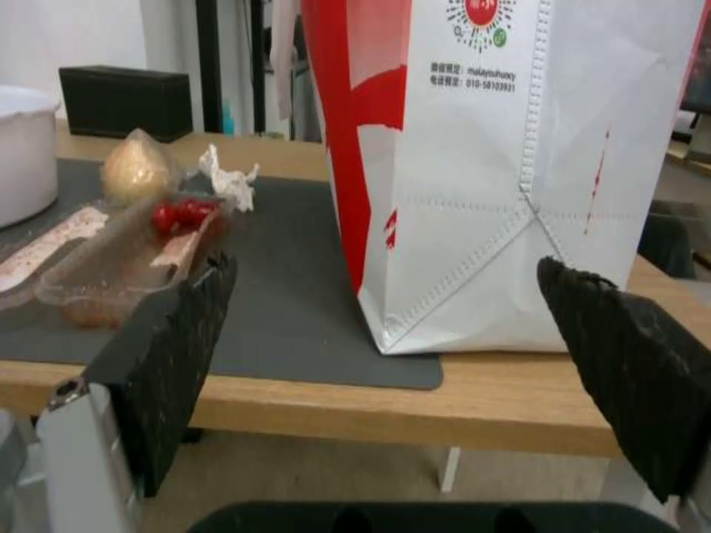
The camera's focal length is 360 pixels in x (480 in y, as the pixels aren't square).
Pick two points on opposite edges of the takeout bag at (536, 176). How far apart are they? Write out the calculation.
Real size ≈ 24.6 cm
Edge pixels: (331, 176), (657, 176)
Size in pixels = 657 - 331 = 326 px
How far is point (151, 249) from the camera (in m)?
0.368
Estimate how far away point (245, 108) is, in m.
1.440
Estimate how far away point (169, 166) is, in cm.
47.7
